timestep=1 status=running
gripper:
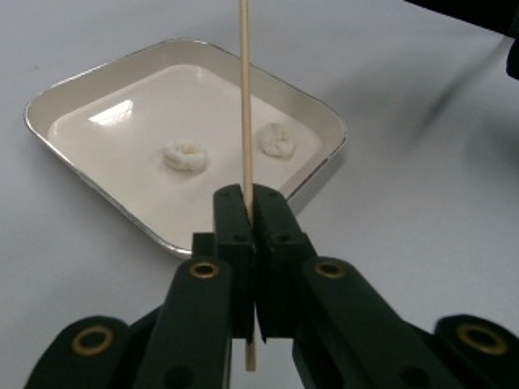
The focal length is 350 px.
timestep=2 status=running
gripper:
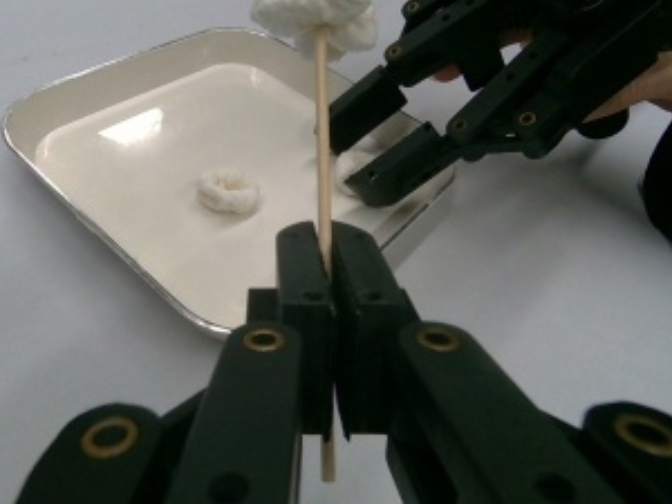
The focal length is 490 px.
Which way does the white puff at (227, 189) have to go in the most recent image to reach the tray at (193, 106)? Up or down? up
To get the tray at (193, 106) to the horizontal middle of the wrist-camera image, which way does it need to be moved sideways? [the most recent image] right
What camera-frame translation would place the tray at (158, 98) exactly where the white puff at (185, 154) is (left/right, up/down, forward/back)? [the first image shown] right 22 mm, down 45 mm, back 49 mm
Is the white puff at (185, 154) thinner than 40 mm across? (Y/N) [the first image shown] Y
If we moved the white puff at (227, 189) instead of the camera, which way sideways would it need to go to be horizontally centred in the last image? right
